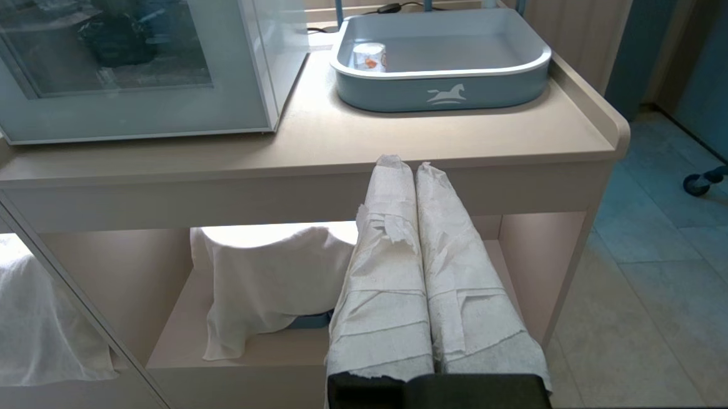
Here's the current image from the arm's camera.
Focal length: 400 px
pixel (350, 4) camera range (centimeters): 104.5
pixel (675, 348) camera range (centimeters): 123.9
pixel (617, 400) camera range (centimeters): 112.5
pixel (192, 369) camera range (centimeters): 87.1
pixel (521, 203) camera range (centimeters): 54.9
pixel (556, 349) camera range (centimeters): 124.5
